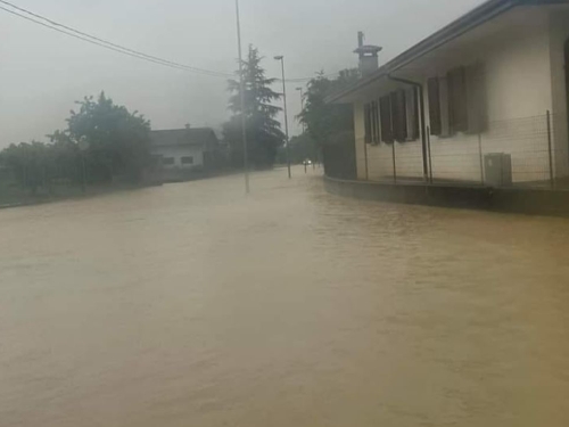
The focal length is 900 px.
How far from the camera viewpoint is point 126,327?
25.6 ft

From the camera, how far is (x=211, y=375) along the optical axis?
6006mm

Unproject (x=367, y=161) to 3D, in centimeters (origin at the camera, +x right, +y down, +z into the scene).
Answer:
(273, -173, 2955)

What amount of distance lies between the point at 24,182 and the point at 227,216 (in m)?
23.8

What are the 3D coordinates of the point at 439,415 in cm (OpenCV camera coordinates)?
(85, 111, 490)

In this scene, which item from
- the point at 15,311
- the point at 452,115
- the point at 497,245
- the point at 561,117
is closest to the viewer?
the point at 15,311

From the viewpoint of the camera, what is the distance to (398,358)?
617 cm

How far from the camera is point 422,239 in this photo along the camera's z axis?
43.2ft

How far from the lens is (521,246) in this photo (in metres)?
11.4

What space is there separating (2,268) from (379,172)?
18.5 metres

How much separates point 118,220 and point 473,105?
30.1 feet

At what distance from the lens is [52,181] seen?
4515 centimetres

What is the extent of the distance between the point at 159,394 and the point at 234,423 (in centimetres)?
80

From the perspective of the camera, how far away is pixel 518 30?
1711cm

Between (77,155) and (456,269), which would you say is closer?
(456,269)

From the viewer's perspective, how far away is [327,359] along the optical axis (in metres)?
6.24

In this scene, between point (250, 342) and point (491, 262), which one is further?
point (491, 262)

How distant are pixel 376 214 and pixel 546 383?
1371cm

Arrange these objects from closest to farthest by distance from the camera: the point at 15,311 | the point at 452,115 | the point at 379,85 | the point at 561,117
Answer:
1. the point at 15,311
2. the point at 561,117
3. the point at 452,115
4. the point at 379,85

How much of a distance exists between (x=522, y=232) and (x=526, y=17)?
4.93m

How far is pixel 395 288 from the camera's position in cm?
899

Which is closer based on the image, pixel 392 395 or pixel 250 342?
pixel 392 395

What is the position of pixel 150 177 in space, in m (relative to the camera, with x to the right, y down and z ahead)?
(-8.47, -2.31, 56.88)
